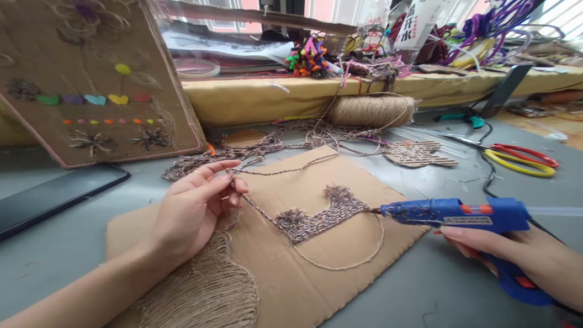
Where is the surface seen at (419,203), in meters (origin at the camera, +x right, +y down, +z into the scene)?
(0.125, 0.051, 0.164)

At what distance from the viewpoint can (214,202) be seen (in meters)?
0.204

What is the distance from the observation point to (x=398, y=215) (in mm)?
174

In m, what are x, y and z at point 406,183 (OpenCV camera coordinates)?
(0.180, 0.041, 0.265)

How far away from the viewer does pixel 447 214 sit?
14.5 centimetres

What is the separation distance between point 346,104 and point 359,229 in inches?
11.65

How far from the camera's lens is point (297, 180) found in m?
0.258

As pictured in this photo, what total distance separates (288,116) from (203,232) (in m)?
0.336

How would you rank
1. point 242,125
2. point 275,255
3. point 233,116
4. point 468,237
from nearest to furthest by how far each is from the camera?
point 468,237, point 275,255, point 233,116, point 242,125

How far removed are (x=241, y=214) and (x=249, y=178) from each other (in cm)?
7.5

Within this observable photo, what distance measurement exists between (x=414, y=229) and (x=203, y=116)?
399 mm

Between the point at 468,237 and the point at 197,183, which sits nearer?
the point at 468,237

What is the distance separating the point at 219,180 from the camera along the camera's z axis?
18.7cm

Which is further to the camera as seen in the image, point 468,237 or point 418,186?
point 418,186

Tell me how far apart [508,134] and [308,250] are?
1.997ft

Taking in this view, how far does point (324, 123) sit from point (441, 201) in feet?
0.975

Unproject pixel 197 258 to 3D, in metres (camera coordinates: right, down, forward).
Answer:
(-0.094, 0.126, 0.177)

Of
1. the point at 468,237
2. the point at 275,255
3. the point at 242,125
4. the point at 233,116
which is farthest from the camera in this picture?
the point at 242,125

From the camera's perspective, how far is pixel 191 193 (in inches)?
6.35

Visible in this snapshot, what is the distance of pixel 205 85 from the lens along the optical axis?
0.289 meters

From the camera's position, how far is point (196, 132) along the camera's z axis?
0.304 meters

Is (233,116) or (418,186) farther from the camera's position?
(233,116)

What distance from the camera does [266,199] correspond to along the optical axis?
23.5cm
